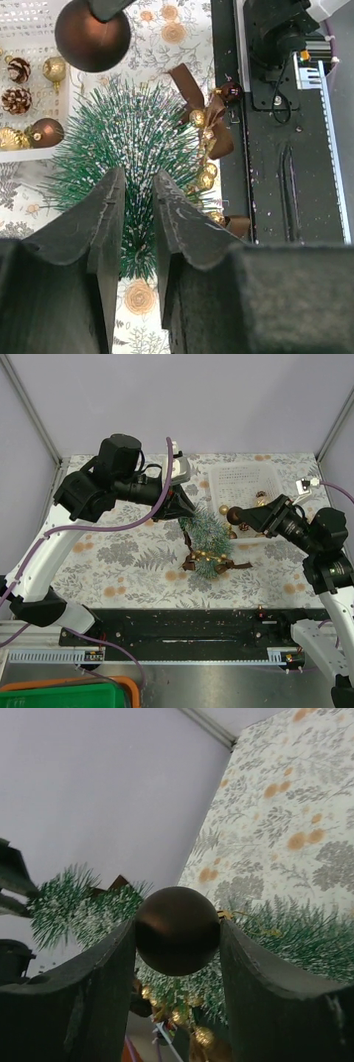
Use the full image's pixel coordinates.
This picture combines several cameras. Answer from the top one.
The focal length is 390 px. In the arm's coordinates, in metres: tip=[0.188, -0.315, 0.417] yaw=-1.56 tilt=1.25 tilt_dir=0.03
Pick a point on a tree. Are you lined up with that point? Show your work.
Tree: pixel (132, 136)
Going straight down, the gripper lands at: (149, 255)
Gap right in the image ≈ -0.006 m
Gap up in the image ≈ 0.033 m
Image right, in the arm's axes = (cos(yaw), sin(yaw)) = (cos(-1.56), sin(-1.56)) = (0.011, -1.000)
Image up, in the arm's axes = (-sin(yaw), cos(yaw)) = (1.000, 0.011)
Move = gap right × image right + gap up × image up = -0.006 × (0.011, -1.000) + 0.033 × (1.000, 0.011) = (0.033, 0.006) m
New position = tip + move = (0.188, -0.315) + (0.033, 0.006) = (0.221, -0.309) m
Distance to move = √(0.033² + 0.006²) = 0.034 m
Lined up (within 0.02 m)? 0.034 ≥ 0.02, so no
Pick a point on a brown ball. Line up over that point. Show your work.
Brown ball: pixel (92, 33)
Going straight down, the gripper lands at: (149, 255)
Gap right in the image ≈ -0.030 m
Gap up in the image ≈ 0.096 m
Image right, in the arm's axes = (cos(yaw), sin(yaw)) = (cos(-1.56), sin(-1.56)) = (0.011, -1.000)
Image up, in the arm's axes = (-sin(yaw), cos(yaw)) = (1.000, 0.011)
Move = gap right × image right + gap up × image up = -0.030 × (0.011, -1.000) + 0.096 × (1.000, 0.011) = (0.096, 0.031) m
New position = tip + move = (0.188, -0.315) + (0.096, 0.031) = (0.284, -0.284) m
Distance to move = √(0.096² + 0.031²) = 0.101 m
Lined up to begin with (within 0.02 m)? 0.101 ≥ 0.02, so no
